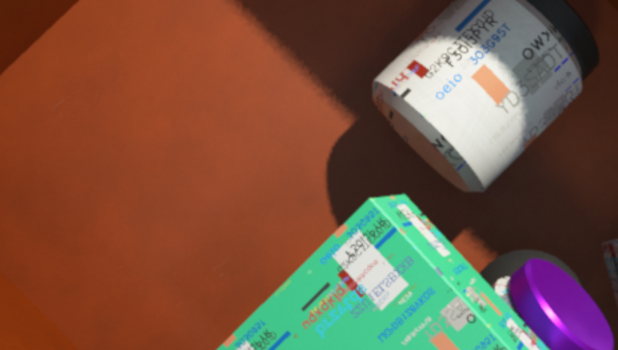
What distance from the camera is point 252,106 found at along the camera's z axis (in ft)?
1.82

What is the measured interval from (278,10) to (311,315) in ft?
0.79

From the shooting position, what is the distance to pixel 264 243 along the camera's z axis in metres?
0.55

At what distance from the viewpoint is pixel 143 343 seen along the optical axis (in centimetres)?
54.8

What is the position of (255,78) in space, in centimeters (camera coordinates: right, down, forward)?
(-3.2, -5.9, 55.7)

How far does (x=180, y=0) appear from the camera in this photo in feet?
1.85

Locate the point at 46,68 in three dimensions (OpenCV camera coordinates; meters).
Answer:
(-0.157, -0.064, 0.563)

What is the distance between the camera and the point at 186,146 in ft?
1.82

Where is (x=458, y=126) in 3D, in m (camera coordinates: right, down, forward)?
(0.077, -0.025, 0.463)

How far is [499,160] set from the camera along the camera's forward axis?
480 mm

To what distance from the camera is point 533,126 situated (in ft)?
1.57

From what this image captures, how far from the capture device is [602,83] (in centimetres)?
54.7

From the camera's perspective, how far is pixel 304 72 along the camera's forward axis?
55.6 cm
